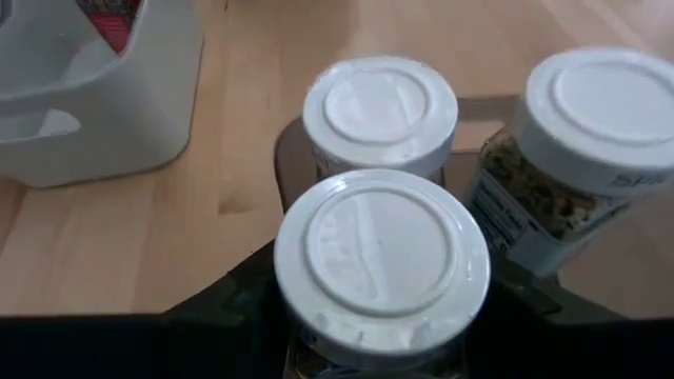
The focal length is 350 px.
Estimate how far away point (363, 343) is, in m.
0.061
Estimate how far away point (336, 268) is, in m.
0.068
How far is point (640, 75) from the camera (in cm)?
10.0
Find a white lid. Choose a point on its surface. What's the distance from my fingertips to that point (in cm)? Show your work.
Where the fingertips would meet: at (370, 248), depth ≈ 10.9 cm
White lid: at (382, 253), depth ≈ 7.0 cm
Forward = object depth - fingertip depth = 7.0 - 10.9 = -3.9 cm
Right of the fingertips ≈ -0.1 cm
Down from the fingertips ≈ -0.6 cm
Distance = sqrt(forward^2 + right^2 + down^2) = sqrt((-3.9)^2 + (-0.1)^2 + (-0.6)^2) = 3.9 cm
